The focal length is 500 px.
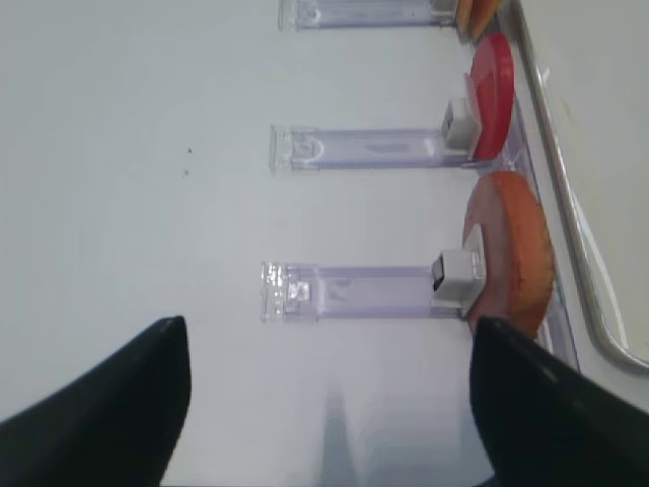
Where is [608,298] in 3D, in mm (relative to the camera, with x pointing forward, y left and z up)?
(310, -175, -48)

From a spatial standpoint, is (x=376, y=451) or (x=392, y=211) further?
(x=392, y=211)

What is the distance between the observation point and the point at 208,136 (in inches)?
14.95

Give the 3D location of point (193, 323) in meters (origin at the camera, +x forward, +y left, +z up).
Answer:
(0.310, 0.083, -0.063)

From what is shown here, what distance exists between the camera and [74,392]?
0.083 meters

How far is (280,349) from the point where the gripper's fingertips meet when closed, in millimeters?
189

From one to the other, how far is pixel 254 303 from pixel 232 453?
8.5cm

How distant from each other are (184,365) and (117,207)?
0.266m

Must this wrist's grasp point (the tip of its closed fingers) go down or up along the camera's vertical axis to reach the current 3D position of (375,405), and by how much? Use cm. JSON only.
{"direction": "down", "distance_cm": 7.6}

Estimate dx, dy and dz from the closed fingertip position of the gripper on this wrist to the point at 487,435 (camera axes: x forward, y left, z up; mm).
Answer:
(-13, -34, -18)

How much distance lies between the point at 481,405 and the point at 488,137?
0.772 ft

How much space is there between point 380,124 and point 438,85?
0.061m

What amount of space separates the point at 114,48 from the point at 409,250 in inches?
12.10

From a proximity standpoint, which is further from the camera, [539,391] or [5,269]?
[5,269]

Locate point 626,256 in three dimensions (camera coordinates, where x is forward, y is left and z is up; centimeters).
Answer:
(32.3, -19.3, -2.2)

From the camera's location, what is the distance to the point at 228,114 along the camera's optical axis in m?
0.390

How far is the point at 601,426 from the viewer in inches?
2.86

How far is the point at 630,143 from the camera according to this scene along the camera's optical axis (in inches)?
14.31

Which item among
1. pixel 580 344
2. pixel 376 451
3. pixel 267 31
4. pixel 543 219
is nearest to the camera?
pixel 543 219

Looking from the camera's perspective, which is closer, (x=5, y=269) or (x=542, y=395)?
(x=542, y=395)

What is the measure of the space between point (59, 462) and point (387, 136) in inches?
13.16

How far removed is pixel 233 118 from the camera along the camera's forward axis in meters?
0.388

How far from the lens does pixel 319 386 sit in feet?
0.951

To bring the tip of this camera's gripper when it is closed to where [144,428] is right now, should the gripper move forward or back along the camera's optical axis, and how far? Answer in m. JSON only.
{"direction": "back", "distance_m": 0.027}

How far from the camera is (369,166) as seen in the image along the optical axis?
362 mm

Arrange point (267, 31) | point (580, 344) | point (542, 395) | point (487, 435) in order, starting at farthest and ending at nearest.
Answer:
point (267, 31)
point (580, 344)
point (487, 435)
point (542, 395)

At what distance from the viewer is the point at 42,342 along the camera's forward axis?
307 millimetres
